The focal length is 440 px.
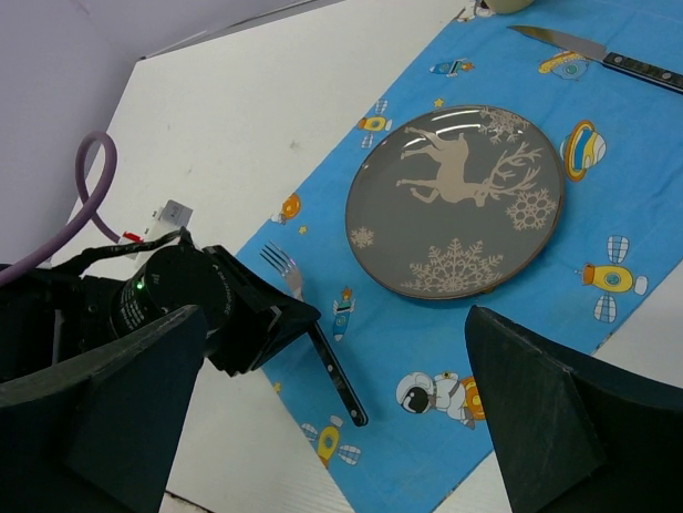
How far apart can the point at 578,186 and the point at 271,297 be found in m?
0.29

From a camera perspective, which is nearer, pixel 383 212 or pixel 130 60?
pixel 383 212

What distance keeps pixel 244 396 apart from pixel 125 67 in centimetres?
79.5

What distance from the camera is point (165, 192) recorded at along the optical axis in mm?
673

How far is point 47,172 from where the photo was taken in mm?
784

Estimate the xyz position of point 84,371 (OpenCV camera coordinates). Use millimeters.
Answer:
(-52, 23, 86)

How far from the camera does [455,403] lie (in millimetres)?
369

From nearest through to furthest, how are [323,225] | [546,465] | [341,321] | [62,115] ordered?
[546,465] < [341,321] < [323,225] < [62,115]

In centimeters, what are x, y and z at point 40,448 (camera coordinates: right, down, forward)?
(-4.8, 3.0, 6.8)

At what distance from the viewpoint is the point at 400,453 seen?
37.5 centimetres

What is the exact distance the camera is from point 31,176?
2.500 ft

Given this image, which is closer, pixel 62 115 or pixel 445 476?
pixel 445 476

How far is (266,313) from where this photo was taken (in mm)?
334

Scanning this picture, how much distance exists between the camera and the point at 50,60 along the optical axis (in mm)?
780

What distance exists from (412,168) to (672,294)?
0.25m

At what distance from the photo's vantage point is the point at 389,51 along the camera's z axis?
0.56 metres

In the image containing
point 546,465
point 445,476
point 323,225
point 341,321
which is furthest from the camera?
point 323,225

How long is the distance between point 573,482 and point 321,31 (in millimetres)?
682

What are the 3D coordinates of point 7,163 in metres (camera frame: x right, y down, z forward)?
(-0.575, -0.160, 0.729)

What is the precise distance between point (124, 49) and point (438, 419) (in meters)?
0.95

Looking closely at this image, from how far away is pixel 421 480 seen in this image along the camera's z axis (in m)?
0.36

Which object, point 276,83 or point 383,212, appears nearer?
point 383,212

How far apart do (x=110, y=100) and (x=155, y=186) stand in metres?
0.34
